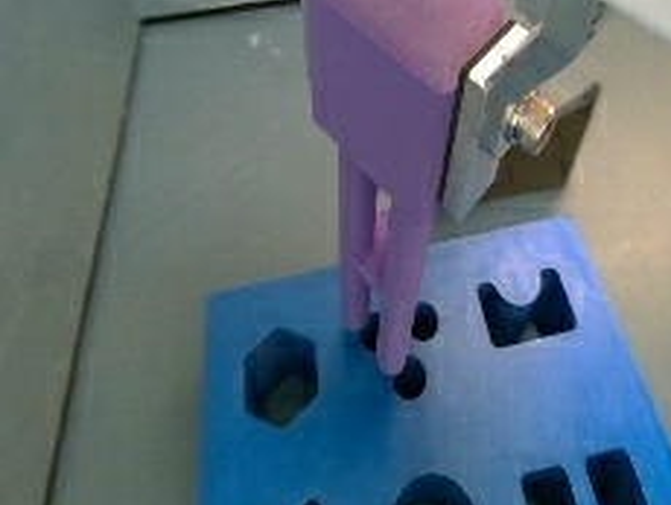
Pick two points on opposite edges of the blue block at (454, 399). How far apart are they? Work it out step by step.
Real size: about 22.8 cm
Endpoints: (205, 399), (649, 399)
Apparent size = 649 - 205 = 444 px
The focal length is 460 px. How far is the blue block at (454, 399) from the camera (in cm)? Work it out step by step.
Distance from the camera = focal length * real size / apparent size = 460 * 22.8 / 444 = 23.6 cm
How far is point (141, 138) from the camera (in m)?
0.40
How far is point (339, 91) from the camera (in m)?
0.15
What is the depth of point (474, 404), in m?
0.23
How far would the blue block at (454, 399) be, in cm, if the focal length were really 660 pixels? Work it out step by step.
Distance from the camera = focal length * real size / apparent size = 660 * 22.8 / 444 = 33.9 cm
